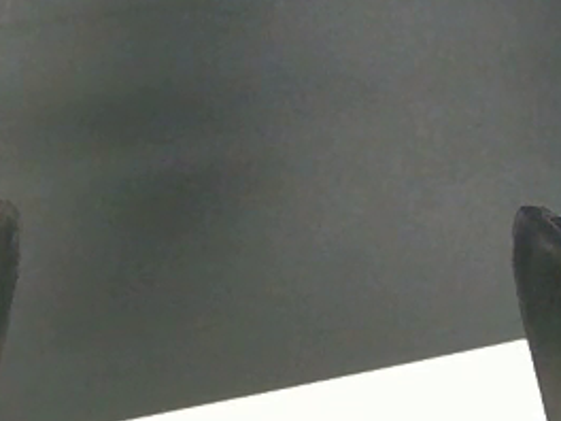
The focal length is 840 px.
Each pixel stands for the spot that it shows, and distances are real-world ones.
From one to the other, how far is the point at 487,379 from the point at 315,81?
121 millimetres

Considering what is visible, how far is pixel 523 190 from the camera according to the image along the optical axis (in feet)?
0.885

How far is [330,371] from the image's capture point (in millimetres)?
278

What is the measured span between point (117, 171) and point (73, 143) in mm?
15

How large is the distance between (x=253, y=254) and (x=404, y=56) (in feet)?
0.251

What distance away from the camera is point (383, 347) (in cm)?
27.9

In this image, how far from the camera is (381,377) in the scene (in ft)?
0.927

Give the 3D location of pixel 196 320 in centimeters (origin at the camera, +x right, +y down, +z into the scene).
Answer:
(-2.6, 3.3, 26.5)

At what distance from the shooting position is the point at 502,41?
0.831 feet

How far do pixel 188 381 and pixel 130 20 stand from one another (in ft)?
0.376

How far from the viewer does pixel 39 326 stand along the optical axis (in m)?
0.258

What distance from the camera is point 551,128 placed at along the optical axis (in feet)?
0.869

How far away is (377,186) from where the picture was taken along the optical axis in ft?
0.857

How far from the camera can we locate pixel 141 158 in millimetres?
247

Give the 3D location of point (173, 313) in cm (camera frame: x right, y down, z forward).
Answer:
(-3.3, 3.1, 26.3)

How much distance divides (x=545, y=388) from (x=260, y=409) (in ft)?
0.516

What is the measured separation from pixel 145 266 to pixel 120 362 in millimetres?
32

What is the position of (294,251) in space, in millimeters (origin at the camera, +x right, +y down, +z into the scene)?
(4, 13, 264)
